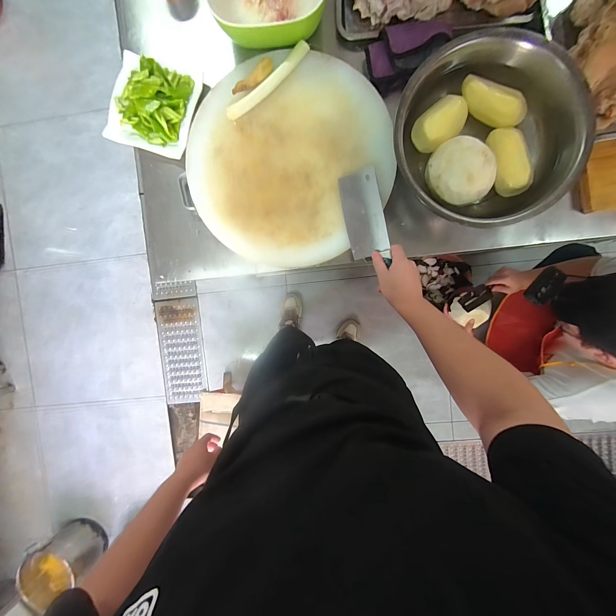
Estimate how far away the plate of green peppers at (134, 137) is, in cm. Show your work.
Edge pixels: (165, 61), (140, 148)
Actual size ≈ 20.7 cm
Size in the image = √((165 − 140)² + (148 − 61)²) = 91 px
Focal length ≈ 270 px
Distance from the camera = focal length × actual size / size in the image = 270 × 20.7 / 91 = 61.4 cm
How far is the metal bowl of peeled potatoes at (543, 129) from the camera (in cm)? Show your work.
Edge pixels: (394, 127), (595, 127)
Actual size ≈ 39.5 cm
Size in the image = 595 − 394 = 201 px
Distance from the camera = focal length × actual size / size in the image = 270 × 39.5 / 201 = 53.1 cm
